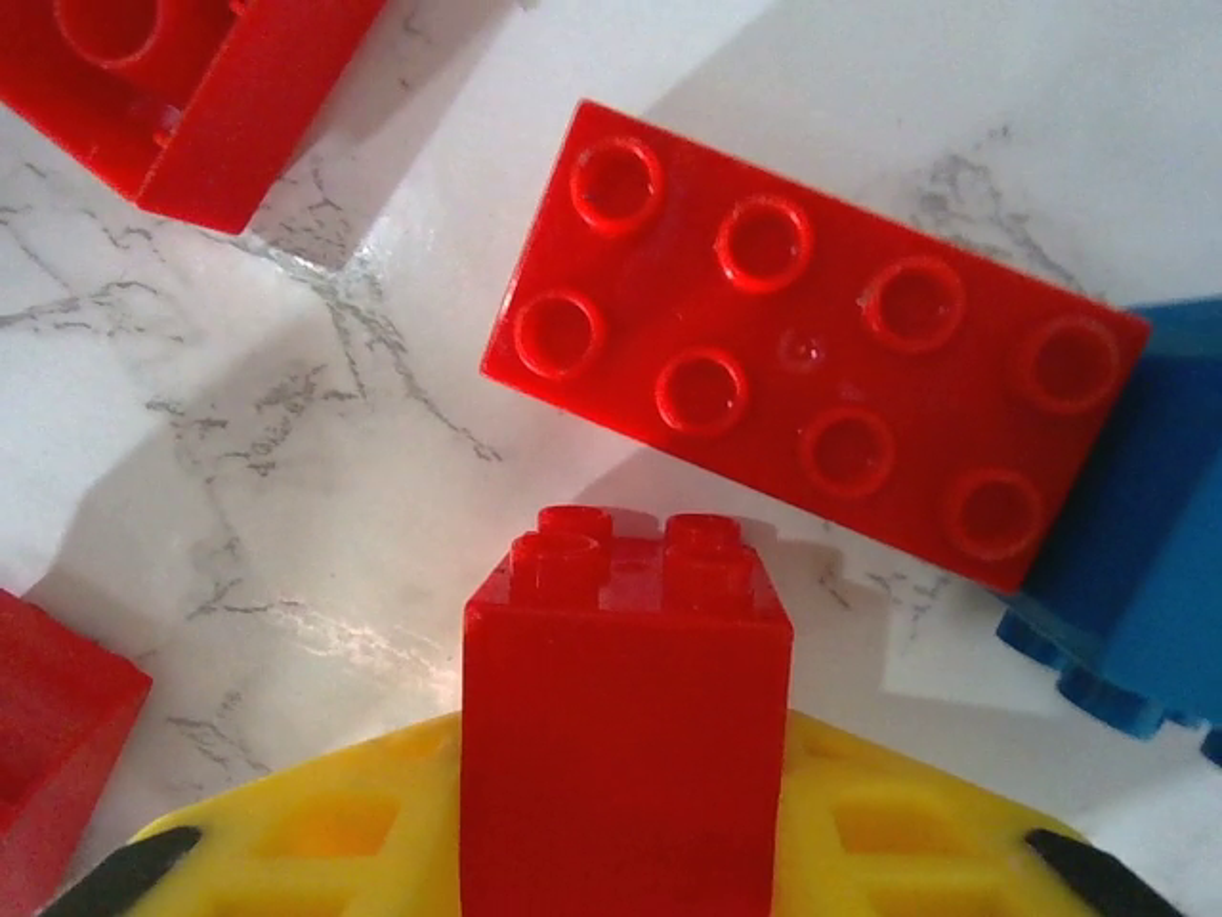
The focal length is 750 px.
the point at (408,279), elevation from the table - 0.0 cm.
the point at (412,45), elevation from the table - 0.0 cm.
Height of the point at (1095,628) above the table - 2.9 cm.
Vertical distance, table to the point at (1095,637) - 3.0 cm.
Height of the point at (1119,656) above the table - 3.2 cm.
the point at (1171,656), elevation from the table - 3.2 cm.
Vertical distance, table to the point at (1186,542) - 3.1 cm.
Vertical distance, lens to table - 10.1 cm.
